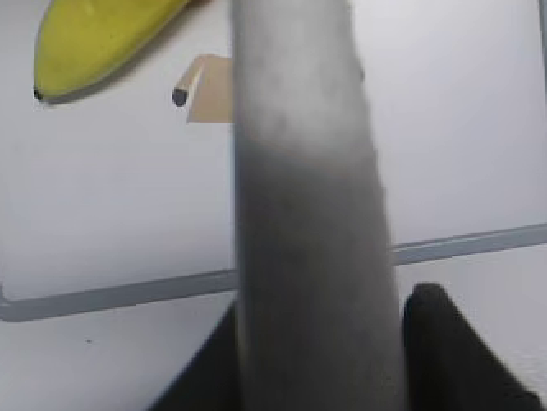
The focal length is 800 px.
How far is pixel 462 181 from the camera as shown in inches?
11.56

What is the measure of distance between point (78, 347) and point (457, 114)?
0.17 metres

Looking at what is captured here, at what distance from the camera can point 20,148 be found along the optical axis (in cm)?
29.9

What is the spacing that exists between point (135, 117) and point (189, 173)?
2.8 cm

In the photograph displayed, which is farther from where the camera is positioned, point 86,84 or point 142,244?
point 142,244

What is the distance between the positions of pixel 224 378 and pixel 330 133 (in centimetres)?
3.0

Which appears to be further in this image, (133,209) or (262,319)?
(133,209)

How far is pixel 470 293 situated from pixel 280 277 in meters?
0.23

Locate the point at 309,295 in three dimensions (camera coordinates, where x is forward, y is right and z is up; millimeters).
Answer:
(90, 4, -10)

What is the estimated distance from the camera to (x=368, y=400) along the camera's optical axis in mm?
88

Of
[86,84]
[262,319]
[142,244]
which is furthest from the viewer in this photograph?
[142,244]

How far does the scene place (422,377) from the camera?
0.10 meters

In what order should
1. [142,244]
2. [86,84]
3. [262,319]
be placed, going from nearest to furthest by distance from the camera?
[262,319] < [86,84] < [142,244]

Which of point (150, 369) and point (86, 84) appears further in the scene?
point (150, 369)

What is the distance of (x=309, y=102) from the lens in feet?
0.31

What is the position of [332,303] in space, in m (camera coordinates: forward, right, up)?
(0.089, 0.007, -0.011)

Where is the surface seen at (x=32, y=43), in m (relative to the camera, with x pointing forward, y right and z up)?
(0.292, -0.084, 0.057)

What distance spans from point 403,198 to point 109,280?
113 millimetres

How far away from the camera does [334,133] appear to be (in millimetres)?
92

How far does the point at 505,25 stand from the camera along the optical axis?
0.28 meters

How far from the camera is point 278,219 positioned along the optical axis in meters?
0.09

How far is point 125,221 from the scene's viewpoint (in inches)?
11.89
